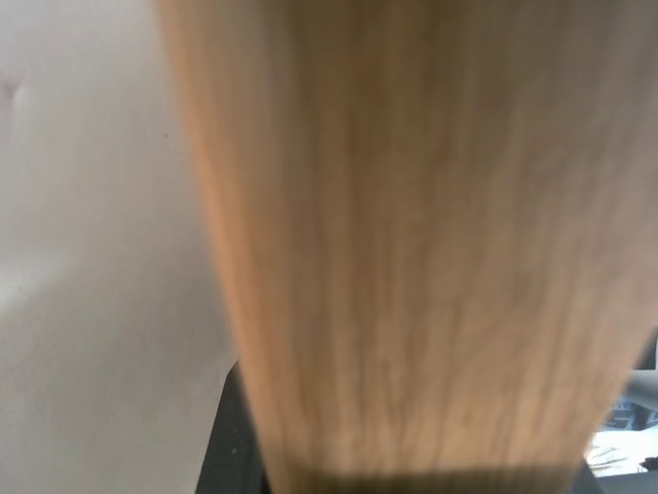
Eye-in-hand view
How far away does the light wood grain at (412, 248) sit from the point where this was shot? A rough figure will do. Don't use digits. -> forty-seven millimetres
Checking: how far is pixel (400, 209) from my camera right now? A rough figure will do. Don't use digits. -> forty-six millimetres
what depth is pixel (339, 263) at
A rough figure will do. Don't use digits. -> forty-nine millimetres
What is the depth value of pixel (521, 186)? A rough figure will do. Don't use digits. -> forty-four millimetres
Pixel (339, 263) from the light wood grain at (412, 248), distance? A rough figure will do. Don't use digits. -> nine millimetres
Give the depth of pixel (303, 357) relative to the camera. A rough figure will do. Don't use digits. -> fifty-four millimetres
